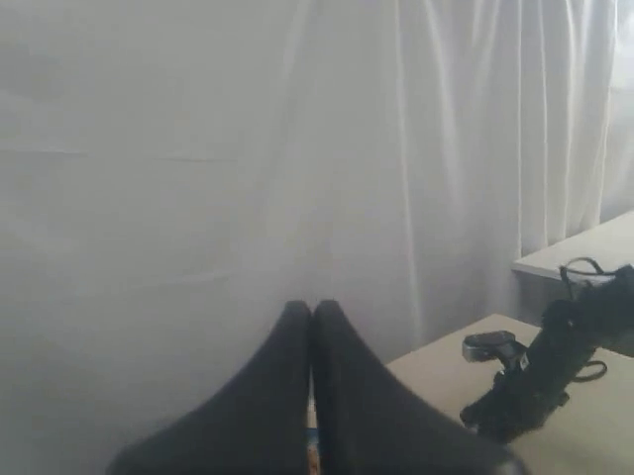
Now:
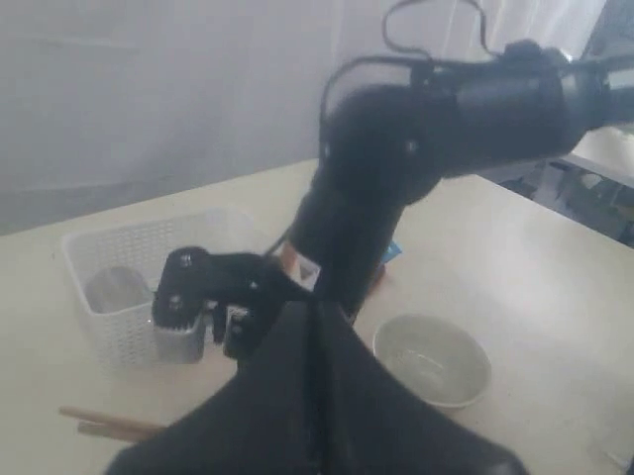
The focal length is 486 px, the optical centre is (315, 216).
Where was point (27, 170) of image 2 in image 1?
[139, 408]
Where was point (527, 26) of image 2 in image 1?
[600, 174]
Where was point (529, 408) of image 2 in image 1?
out of view
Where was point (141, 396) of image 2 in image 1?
out of view
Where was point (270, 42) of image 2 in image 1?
[349, 244]
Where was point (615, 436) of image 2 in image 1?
out of view
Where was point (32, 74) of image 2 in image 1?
[145, 318]
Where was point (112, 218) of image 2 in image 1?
hidden
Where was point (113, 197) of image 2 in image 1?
hidden
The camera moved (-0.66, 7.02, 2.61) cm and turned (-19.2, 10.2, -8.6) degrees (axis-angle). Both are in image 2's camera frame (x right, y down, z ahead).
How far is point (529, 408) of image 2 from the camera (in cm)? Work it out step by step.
Match in image 1: out of view, so can't triangulate
Estimated depth ~ 54.9 cm
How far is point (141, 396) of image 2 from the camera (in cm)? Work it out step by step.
Match in image 1: out of view, so can't triangulate
Estimated depth ~ 49.0 cm
